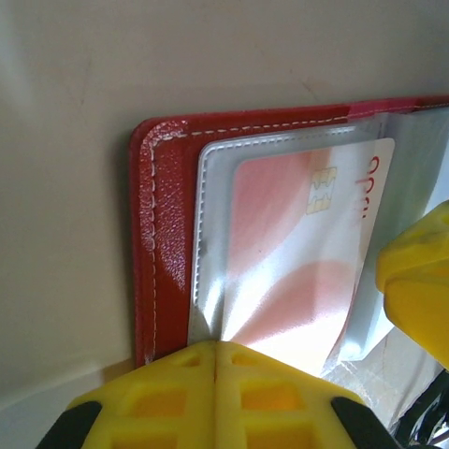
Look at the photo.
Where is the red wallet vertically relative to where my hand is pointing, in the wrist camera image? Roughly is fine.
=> Up: 6 cm.
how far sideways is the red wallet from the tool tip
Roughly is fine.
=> Left: 1 cm.
